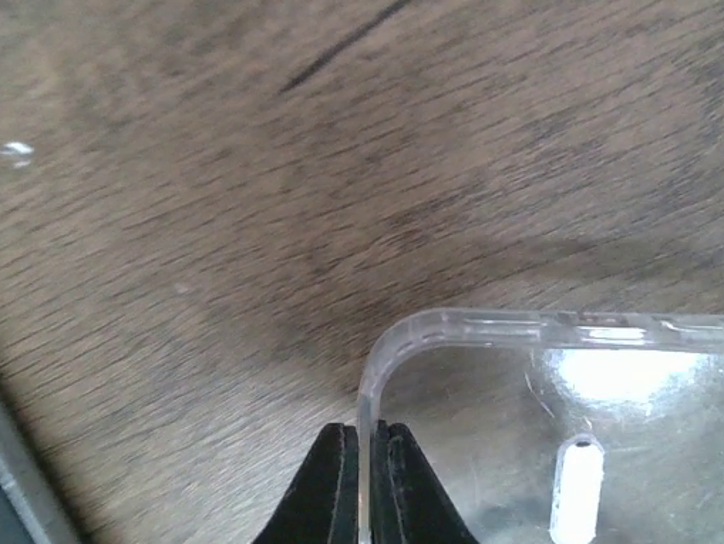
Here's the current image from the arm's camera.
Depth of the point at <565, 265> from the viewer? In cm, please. 10.0 cm
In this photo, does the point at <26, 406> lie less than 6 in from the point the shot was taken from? Yes
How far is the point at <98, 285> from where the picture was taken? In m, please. 0.105 m
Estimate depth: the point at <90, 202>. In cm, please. 10.2 cm
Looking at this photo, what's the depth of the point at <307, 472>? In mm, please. 75 mm
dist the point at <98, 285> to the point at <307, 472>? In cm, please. 5.8 cm
